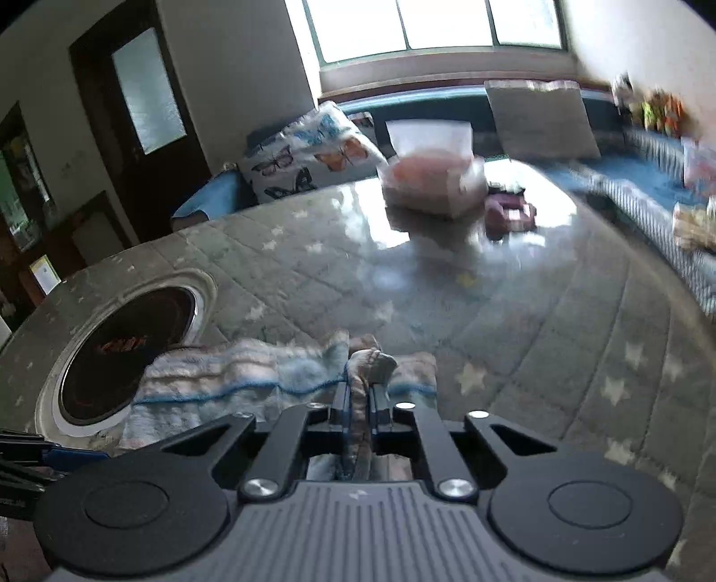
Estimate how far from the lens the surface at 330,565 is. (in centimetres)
About 3.9 cm
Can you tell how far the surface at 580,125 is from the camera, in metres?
About 1.312 m
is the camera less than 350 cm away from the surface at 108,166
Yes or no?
Yes
